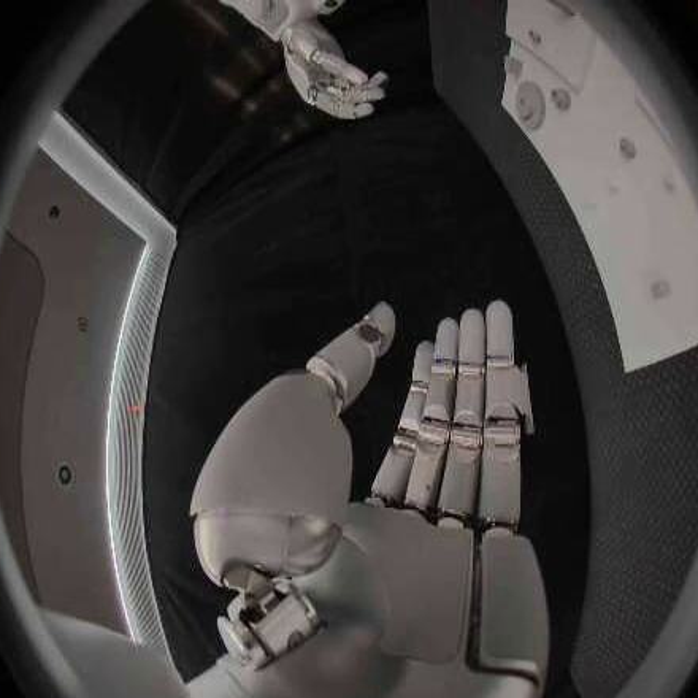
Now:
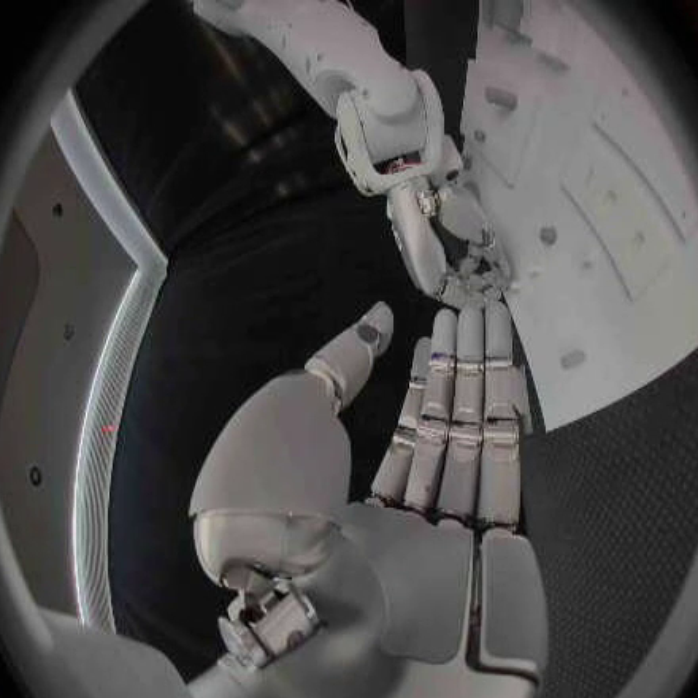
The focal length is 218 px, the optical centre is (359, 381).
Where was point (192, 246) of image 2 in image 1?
[199, 211]
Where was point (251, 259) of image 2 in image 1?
[263, 210]
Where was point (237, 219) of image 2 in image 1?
[243, 173]
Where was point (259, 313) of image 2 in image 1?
[277, 262]
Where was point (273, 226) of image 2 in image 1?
[283, 172]
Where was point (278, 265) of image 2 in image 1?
[292, 210]
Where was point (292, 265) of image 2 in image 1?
[308, 208]
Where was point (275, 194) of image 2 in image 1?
[278, 140]
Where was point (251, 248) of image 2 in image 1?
[261, 199]
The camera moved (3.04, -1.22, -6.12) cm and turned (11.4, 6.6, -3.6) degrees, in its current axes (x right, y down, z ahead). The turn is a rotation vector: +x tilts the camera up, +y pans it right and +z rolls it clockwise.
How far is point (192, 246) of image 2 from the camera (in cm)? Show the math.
Same point in image 1: (199, 211)
Lens distortion: too large to triangulate
Depth by eye ≈ 130.5 cm
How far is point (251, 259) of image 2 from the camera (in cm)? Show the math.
Same point in image 1: (263, 210)
Lens distortion: too large to triangulate
Depth by eye ≈ 119.4 cm
